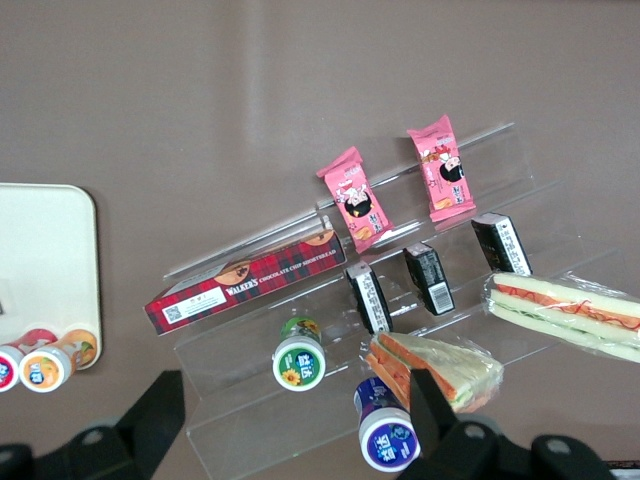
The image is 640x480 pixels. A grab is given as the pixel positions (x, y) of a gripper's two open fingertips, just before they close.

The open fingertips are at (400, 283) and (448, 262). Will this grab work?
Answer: Yes

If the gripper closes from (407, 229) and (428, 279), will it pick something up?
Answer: No

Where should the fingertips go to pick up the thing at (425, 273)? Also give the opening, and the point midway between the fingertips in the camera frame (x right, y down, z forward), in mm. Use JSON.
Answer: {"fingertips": [[406, 285], [447, 269]], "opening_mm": 51, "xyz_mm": [118, 43, 446]}

